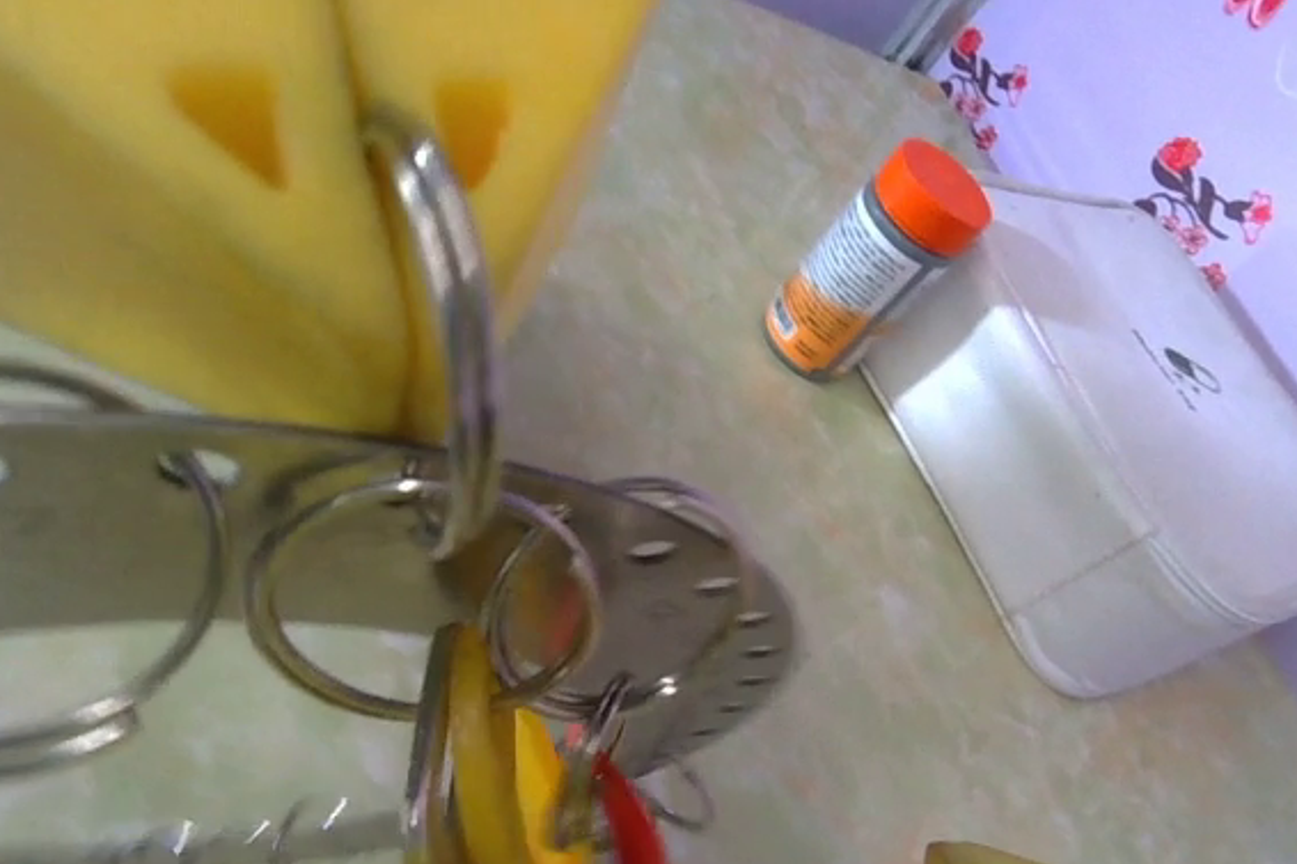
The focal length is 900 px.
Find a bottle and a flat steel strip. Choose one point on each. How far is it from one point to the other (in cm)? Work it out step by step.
Bottle: at (874, 264), depth ≈ 38.9 cm
Flat steel strip: at (106, 519), depth ≈ 5.7 cm
Difference across the image ≈ 16.4 cm
Depth difference = 38.9 - 5.7 = 33.2 cm
Straight-line distance = sqrt(difference across the image^2 + depth difference^2) = sqrt(16.4^2 + 33.2^2) = 37.0 cm
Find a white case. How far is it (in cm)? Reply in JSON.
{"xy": [1137, 498], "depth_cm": 37.3}
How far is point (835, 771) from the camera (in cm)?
33.2
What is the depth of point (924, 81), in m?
0.738
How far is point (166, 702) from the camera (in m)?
0.231
